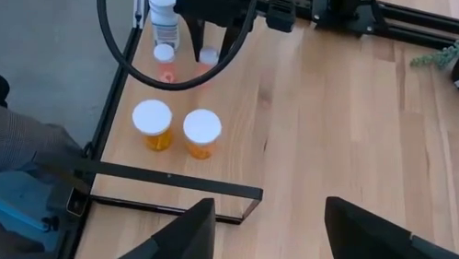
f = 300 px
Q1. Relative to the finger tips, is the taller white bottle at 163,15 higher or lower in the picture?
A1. The taller white bottle at 163,15 is higher in the picture.

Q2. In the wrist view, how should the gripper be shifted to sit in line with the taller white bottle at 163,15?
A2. The move is 12cm left and 9cm up.

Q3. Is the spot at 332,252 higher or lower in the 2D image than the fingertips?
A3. The spot at 332,252 is lower in the 2D image.

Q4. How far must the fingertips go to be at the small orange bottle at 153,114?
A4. Close to 28cm.

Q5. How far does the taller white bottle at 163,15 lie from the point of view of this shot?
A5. The depth is 40cm.

